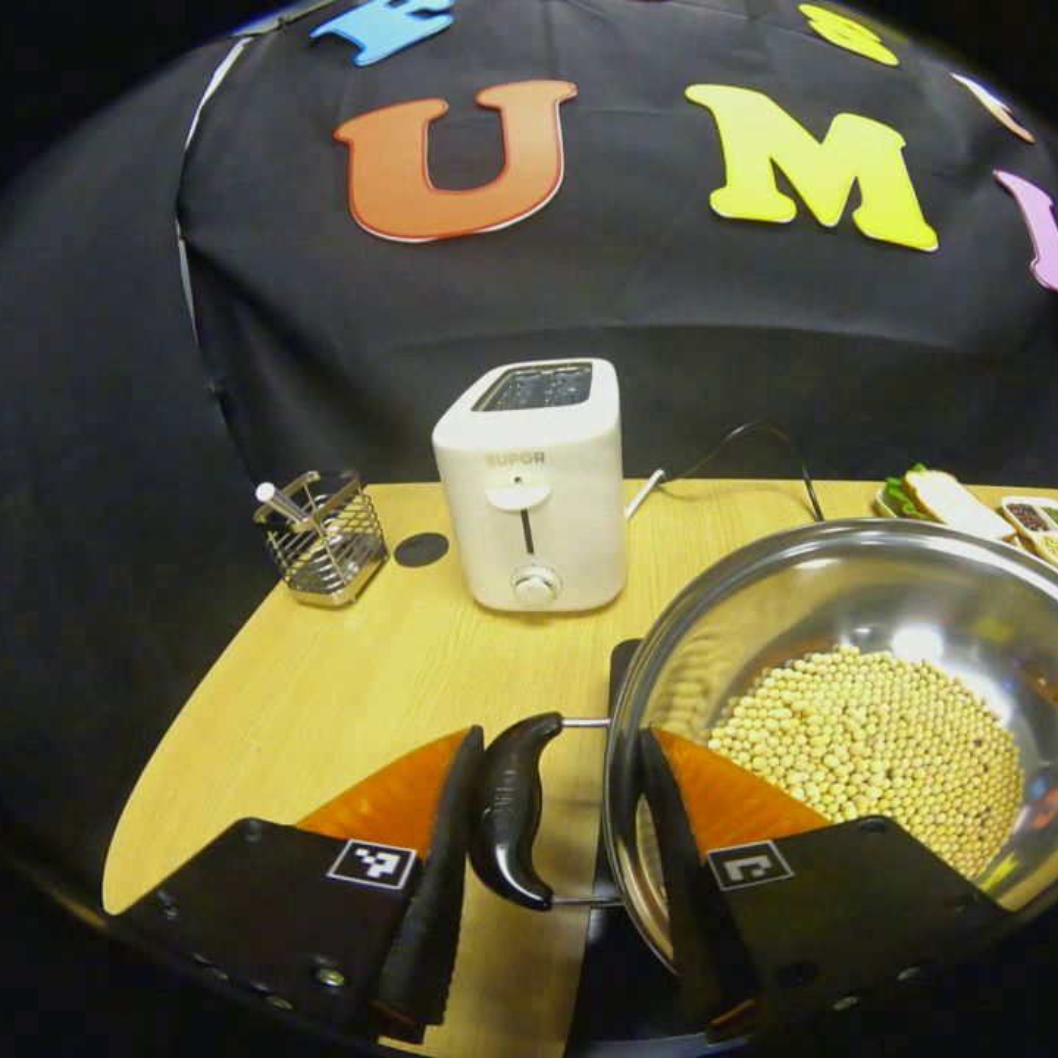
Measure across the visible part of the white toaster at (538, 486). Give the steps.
Physical size ≈ 10.6 cm
Endpoints: (445, 491), (621, 482)
Size in pixels = sqrt((621 - 445)^2 + (491 - 482)^2) = 176 px
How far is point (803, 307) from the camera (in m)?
0.457
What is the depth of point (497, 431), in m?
0.253
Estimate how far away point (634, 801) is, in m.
0.112
